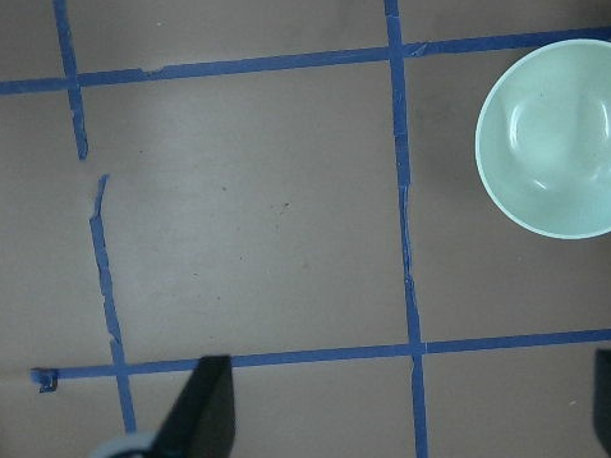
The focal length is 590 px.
The left/right gap between the gripper fingers and the green bowl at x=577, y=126 measures 14.6 centimetres right.
Moving straight along its axis, the tool tip reaches the level of the green bowl after 29.3 centimetres.
To face the green bowl head-on, the arm should shift in its camera frame up.
